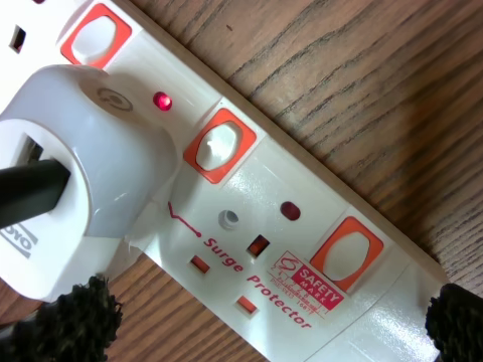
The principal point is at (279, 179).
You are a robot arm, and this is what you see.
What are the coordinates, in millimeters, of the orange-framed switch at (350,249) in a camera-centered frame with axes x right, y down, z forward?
(23, 23, 105)

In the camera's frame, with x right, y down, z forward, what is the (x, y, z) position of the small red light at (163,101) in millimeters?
(-38, -26, 106)

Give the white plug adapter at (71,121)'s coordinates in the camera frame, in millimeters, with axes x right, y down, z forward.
(-49, -14, 77)

